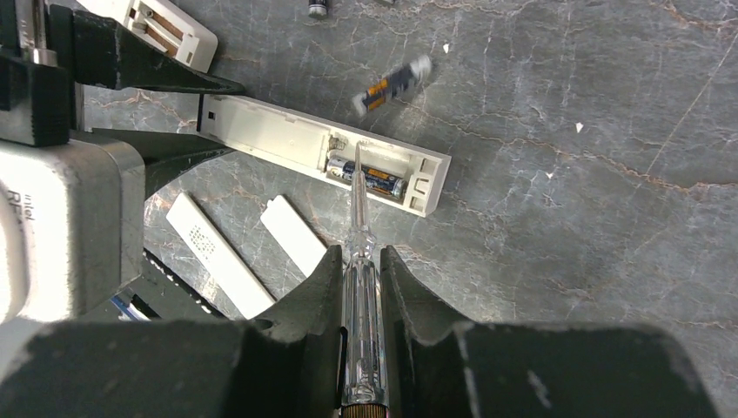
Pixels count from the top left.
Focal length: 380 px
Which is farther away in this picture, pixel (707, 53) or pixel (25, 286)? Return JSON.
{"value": "pixel (707, 53)"}

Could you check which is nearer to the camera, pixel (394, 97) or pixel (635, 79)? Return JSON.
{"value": "pixel (635, 79)"}

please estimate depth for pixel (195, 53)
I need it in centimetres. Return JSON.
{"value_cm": 22.8}

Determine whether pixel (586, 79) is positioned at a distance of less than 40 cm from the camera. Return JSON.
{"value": true}

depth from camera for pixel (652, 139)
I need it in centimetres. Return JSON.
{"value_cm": 15.6}

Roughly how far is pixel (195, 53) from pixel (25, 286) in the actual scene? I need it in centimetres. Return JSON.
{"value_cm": 18.6}

